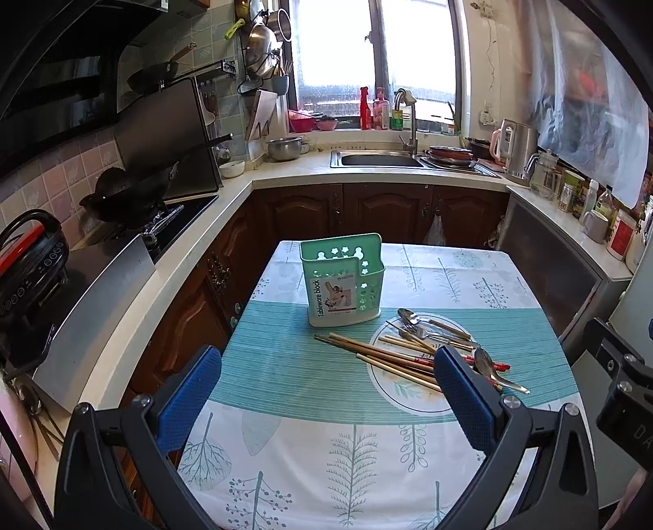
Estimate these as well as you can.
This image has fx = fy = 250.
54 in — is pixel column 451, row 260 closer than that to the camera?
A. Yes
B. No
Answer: A
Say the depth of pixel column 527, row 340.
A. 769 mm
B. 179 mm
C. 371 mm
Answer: C
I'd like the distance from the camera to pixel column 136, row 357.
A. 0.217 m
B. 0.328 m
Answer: B
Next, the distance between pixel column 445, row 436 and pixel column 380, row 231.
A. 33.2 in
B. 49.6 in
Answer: A
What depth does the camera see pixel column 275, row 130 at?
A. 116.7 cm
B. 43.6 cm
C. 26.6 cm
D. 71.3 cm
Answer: A
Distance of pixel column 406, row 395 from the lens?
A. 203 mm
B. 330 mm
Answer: B
